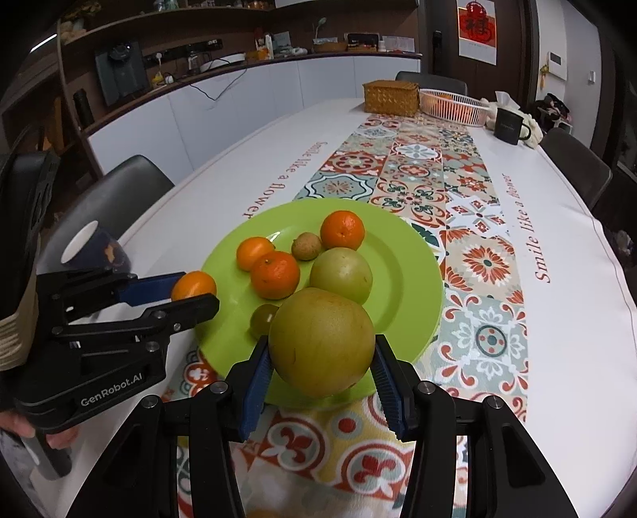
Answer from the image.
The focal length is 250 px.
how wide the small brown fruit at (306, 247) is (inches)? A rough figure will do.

1 in

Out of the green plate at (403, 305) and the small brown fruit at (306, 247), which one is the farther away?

The small brown fruit

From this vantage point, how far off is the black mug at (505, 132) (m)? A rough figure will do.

0.46 m

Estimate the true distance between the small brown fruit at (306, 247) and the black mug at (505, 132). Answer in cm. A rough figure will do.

69 cm

